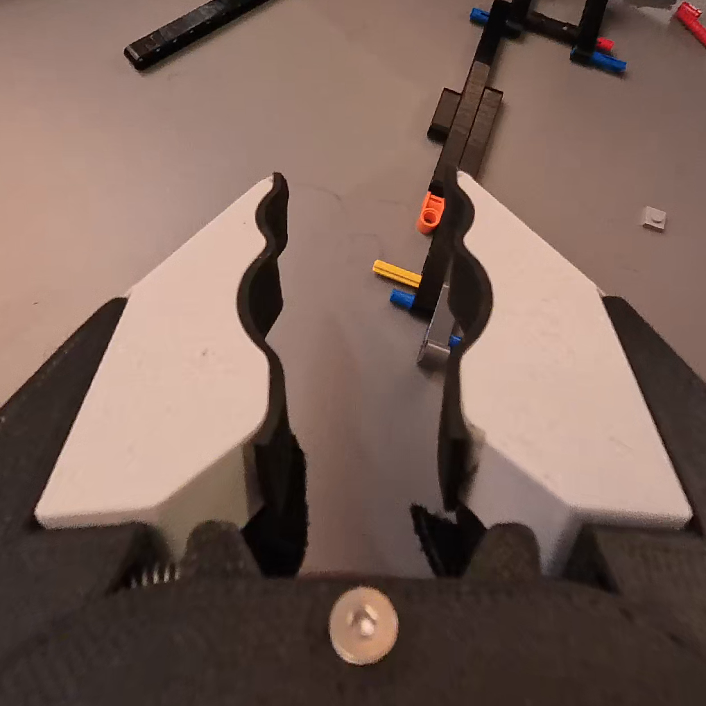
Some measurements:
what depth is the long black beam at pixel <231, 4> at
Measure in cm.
Its depth is about 20.7 centimetres.

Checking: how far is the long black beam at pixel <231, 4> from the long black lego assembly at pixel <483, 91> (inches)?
4.3 inches

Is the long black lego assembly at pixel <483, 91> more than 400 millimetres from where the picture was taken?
nope

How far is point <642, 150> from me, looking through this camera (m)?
I'd estimate 0.221 metres.

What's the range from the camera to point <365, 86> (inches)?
I'd estimate 8.4 inches.

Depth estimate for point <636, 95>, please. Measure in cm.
The camera is 22.5 centimetres from point <636, 95>.

